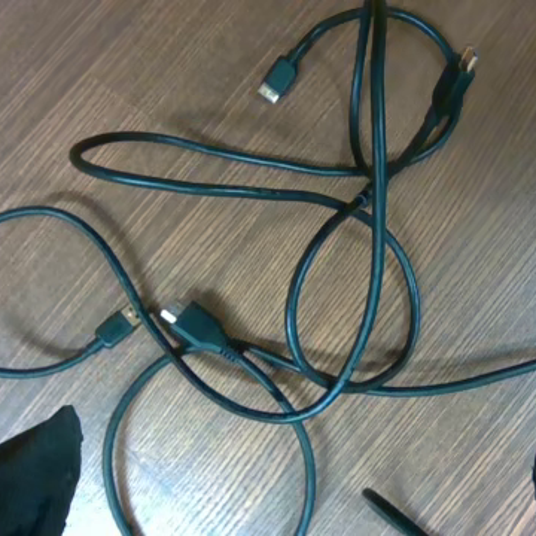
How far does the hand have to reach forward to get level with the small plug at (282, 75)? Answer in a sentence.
Along the tool axis, the small plug at (282, 75) sits beyond the tool tip by 252 mm.
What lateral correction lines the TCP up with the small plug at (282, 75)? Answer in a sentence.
Measured sideways from the fingers, the position of the small plug at (282, 75) is 23 mm left.
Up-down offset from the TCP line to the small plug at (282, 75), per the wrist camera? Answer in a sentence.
Seen from the wrist camera, the small plug at (282, 75) sits off the gripper axis vertically, at 55 mm up.
